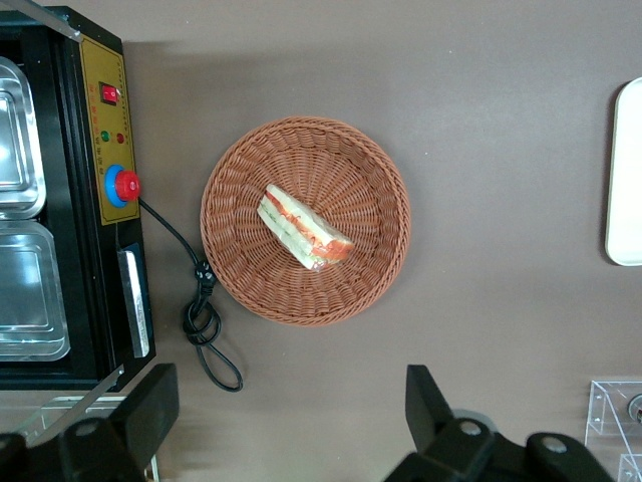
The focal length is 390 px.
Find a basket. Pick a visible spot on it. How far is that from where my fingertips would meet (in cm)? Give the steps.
Where the fingertips would meet: at (294, 370), depth ~ 16.3 cm
Basket: at (319, 160), depth ~ 55.9 cm
Ahead = object depth - fingertip depth = 55.9 - 16.3 = 39.6 cm
Right of the fingertips ~ 0.6 cm
Down from the fingertips ~ -17.6 cm
Straight-line distance = sqrt(ahead**2 + right**2 + down**2) = sqrt(39.6**2 + 0.6**2 + (-17.6)**2) = 43.3 cm
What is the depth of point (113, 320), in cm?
51.4
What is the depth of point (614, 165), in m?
0.553
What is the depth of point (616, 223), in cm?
56.8
